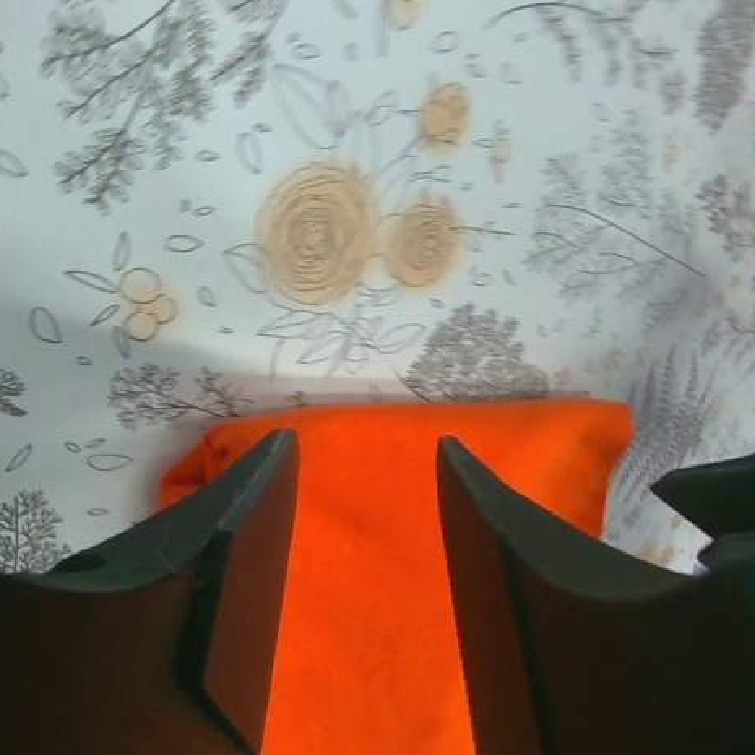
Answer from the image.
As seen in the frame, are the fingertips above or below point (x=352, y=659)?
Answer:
above
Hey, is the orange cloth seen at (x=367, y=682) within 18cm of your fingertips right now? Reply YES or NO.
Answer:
YES
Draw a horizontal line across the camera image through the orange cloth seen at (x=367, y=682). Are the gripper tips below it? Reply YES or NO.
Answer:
NO
